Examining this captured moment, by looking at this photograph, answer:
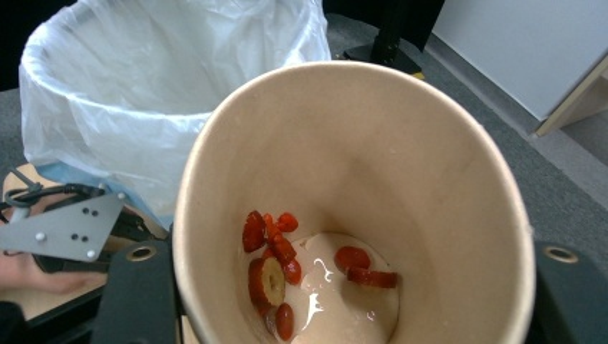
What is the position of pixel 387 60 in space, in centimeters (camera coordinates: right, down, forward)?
(43.6, -57.1, 160.0)

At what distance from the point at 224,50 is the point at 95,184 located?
0.190m

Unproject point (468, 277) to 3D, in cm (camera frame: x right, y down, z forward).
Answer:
(4.3, 2.7, 8.0)

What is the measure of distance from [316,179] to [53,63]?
217mm

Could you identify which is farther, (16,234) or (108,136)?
(16,234)

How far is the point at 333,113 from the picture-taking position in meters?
0.110

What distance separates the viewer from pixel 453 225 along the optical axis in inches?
3.55

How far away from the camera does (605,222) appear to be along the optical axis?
1.130 meters

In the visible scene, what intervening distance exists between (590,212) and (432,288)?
58.14 inches

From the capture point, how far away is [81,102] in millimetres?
184

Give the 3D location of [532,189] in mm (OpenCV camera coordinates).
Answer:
(896, 71, 1206)

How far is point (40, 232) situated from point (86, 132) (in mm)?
94

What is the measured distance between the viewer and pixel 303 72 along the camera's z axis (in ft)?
0.303

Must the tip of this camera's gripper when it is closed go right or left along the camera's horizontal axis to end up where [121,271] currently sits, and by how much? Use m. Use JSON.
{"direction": "left", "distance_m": 0.046}

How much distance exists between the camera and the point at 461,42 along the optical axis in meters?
1.550

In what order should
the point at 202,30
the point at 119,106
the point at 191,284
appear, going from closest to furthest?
1. the point at 191,284
2. the point at 119,106
3. the point at 202,30

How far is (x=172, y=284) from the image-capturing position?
61mm

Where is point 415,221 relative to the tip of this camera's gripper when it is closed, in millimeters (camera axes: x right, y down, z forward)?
(35, 13, 11)

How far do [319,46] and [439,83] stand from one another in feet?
4.971

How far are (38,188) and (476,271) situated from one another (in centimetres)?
33.2

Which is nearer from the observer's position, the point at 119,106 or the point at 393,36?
the point at 119,106

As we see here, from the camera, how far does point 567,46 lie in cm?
115.9

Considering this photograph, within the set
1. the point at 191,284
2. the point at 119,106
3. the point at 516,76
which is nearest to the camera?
the point at 191,284

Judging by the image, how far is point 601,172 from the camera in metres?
1.268

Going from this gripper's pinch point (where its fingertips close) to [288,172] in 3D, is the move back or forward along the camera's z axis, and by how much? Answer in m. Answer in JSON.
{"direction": "forward", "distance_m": 0.022}

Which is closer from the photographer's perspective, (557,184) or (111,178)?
(111,178)

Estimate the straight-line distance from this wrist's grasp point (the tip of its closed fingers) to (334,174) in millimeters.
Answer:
32
